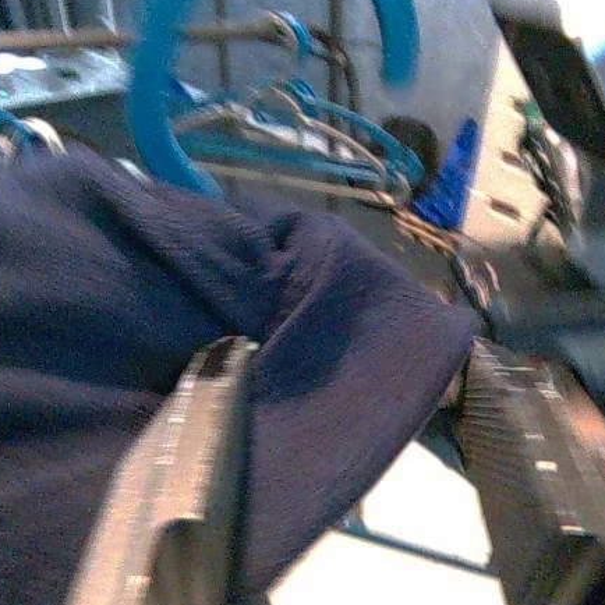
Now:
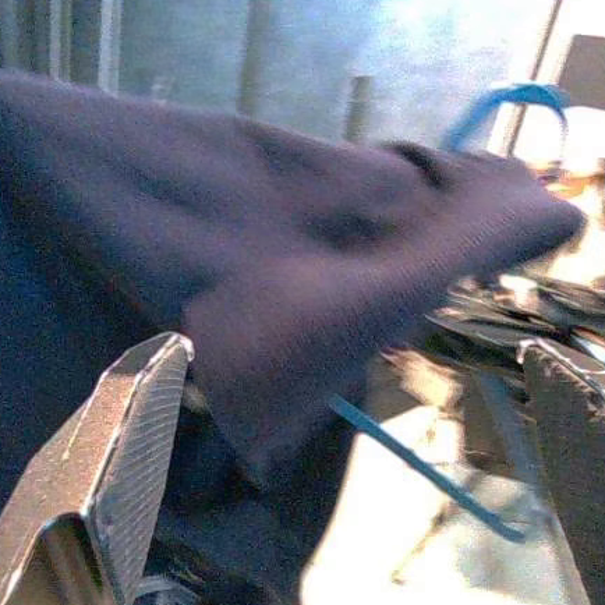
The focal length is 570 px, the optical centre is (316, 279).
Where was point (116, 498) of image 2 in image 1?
on the gripper
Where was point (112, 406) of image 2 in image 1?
on the gripper
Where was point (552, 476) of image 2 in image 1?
on the gripper
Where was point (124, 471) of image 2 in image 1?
on the gripper
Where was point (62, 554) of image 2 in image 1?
on the gripper
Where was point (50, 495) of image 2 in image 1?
on the gripper
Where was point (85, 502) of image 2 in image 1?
on the gripper
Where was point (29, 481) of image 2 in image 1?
on the gripper
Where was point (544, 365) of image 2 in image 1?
on the gripper
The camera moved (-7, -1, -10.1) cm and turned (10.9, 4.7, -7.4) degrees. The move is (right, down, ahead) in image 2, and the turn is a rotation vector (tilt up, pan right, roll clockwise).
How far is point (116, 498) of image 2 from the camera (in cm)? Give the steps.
Match in image 1: it moves with the camera, so can't triangulate
Estimated depth ≈ 7.2 cm
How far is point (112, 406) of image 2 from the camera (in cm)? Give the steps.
Match in image 1: it moves with the camera, so can't triangulate
Estimated depth ≈ 8.0 cm
